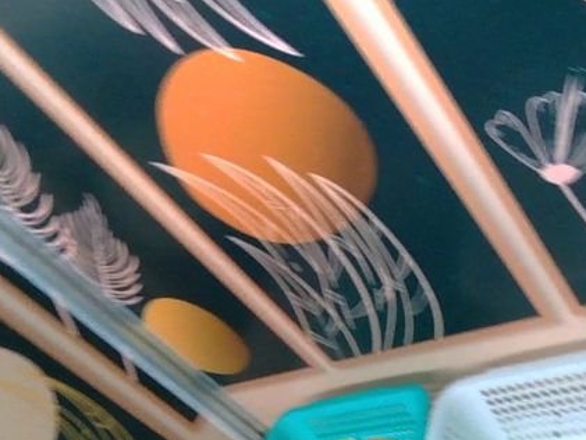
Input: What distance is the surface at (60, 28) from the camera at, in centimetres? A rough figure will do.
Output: The surface at (60, 28) appears at a camera distance of 56 centimetres.
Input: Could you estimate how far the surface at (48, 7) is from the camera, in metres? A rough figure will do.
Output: The surface at (48, 7) sits 0.55 metres from the camera.
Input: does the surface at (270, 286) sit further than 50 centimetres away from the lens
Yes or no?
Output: Yes.
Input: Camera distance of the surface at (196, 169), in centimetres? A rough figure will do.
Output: Measured from the camera, the surface at (196, 169) is 62 centimetres away.
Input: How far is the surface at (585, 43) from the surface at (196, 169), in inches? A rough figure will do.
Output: Measured in 3D, the distance from the surface at (585, 43) to the surface at (196, 169) is 15 inches.
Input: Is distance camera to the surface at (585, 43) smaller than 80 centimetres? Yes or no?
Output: Yes.
